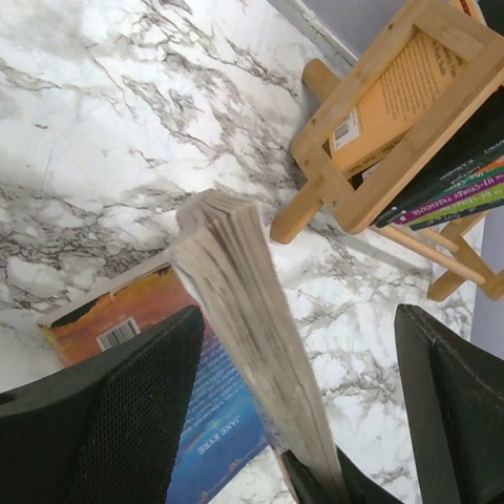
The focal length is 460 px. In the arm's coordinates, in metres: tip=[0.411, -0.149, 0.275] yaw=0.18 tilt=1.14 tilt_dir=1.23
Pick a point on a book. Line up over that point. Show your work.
Book: at (125, 305)
Going straight down, the gripper lands at: (37, 292)
Error right in the picture: about 0.051 m
Error up in the picture: about -0.011 m
Picture right, in the arm's axes = (cos(yaw), sin(yaw)) = (cos(0.18), sin(0.18)) = (0.984, 0.179)
Picture up, in the arm's axes = (-sin(yaw), cos(yaw)) = (-0.179, 0.984)
Move = error right * picture right + error up * picture up = 0.051 * (0.984, 0.179) + (-0.011) * (-0.179, 0.984) = (0.052, -0.002) m
New position = tip + move = (0.411, -0.149) + (0.052, -0.002) = (0.463, -0.151) m
Length of the move = sqrt(0.052^2 + (-0.002)^2) = 0.052 m
Already lined up (within 0.02 m)? 0.052 >= 0.02, so no
